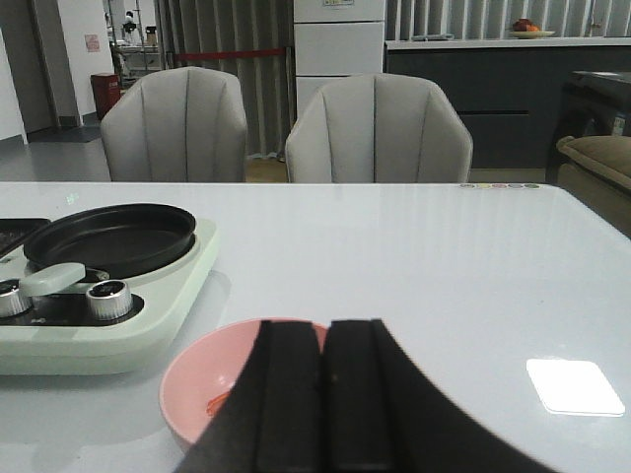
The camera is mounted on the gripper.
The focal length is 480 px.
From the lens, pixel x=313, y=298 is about 53.5 centimetres away.
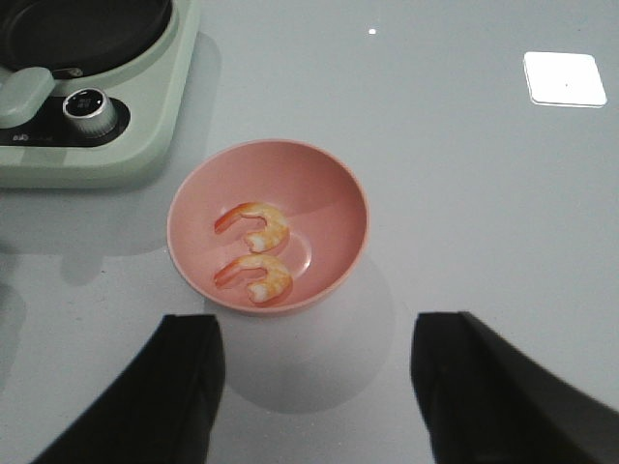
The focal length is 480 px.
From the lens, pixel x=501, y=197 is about 39.2 centimetres away.
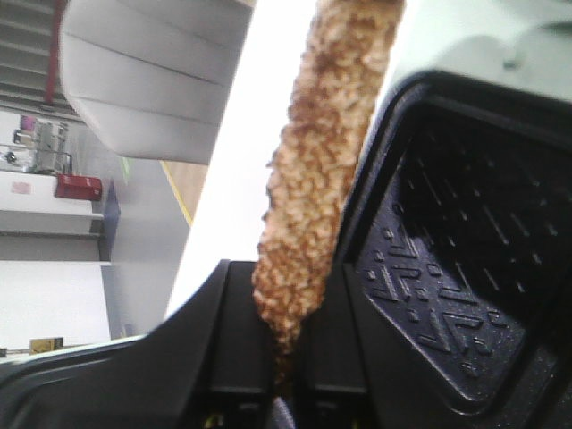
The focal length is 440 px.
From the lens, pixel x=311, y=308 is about 9.0 centimetres away.
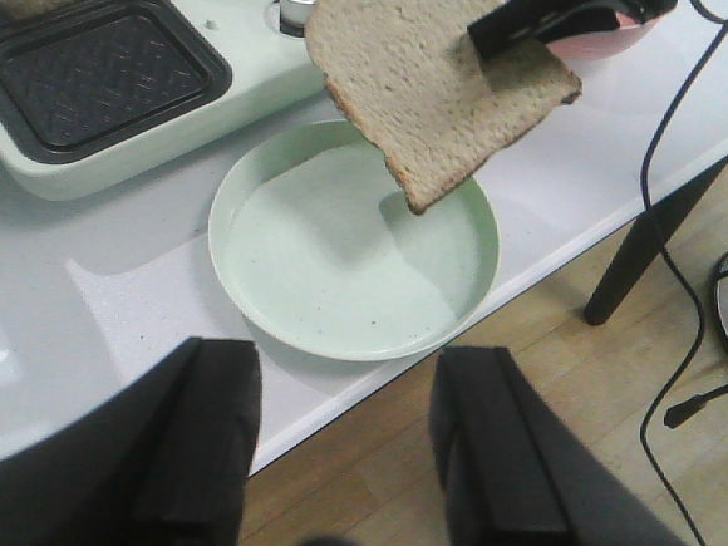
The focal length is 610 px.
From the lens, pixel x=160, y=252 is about 39.3 centimetres away.
